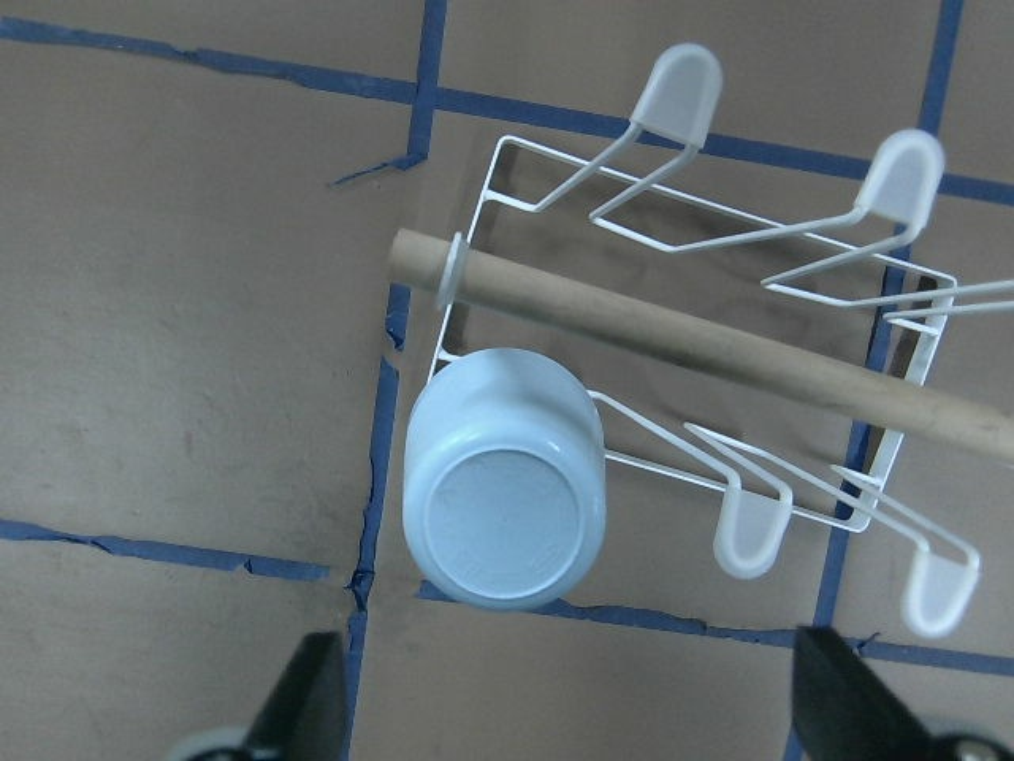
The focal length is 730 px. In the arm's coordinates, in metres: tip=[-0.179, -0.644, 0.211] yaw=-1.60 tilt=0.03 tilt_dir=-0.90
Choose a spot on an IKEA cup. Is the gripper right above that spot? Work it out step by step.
IKEA cup: at (504, 500)
Where the gripper would land: (550, 579)
Offset right in the image ≈ -0.013 m
Offset up in the image ≈ 0.023 m
Image right, in the arm's axes = (cos(yaw), sin(yaw)) = (cos(-1.60), sin(-1.60)) = (-0.029, -1.000)
Image up, in the arm's axes = (-sin(yaw), cos(yaw)) = (1.000, -0.029)
Move = offset right × image right + offset up × image up = -0.013 × (-0.029, -1.000) + 0.023 × (1.000, -0.029) = (0.023, 0.012) m
Target = tip + move = (-0.179, -0.644) + (0.023, 0.012) = (-0.156, -0.632) m
Length of the move = √(0.023² + 0.012²) = 0.026 m
Lined up (within 0.02 m)? 0.026 ≥ 0.02, so no
